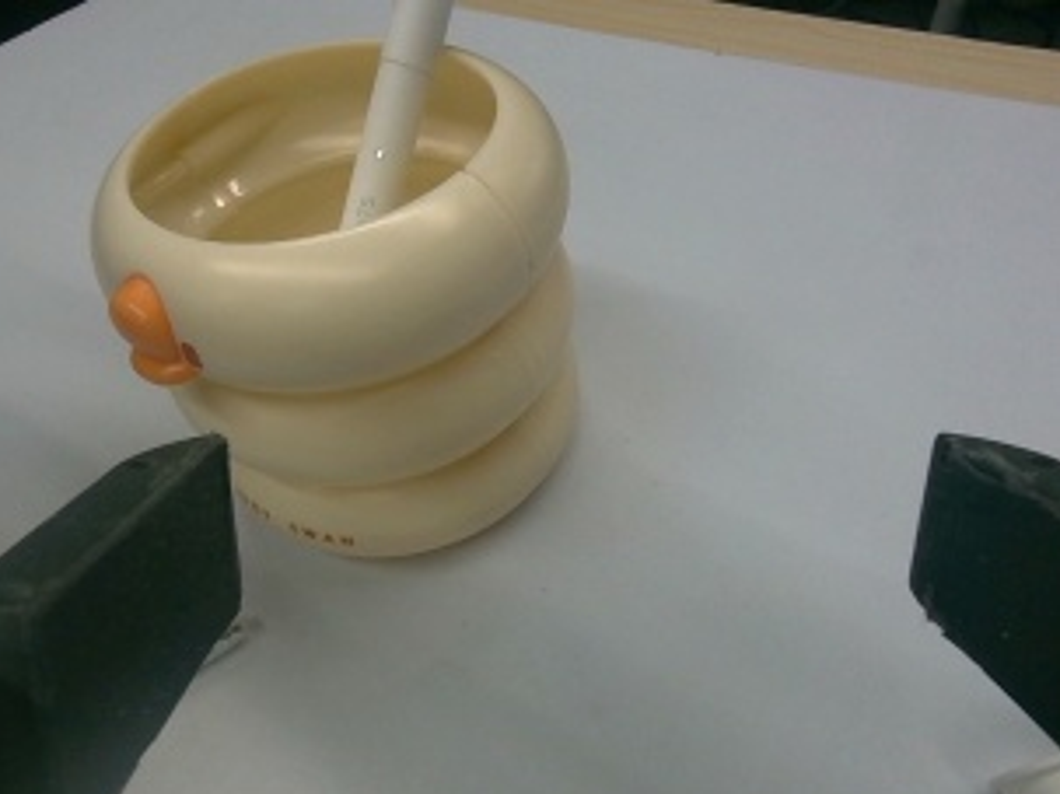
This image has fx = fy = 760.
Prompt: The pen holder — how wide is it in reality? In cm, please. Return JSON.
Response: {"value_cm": 9.2}

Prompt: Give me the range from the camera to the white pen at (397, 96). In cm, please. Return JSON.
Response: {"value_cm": 16.6}

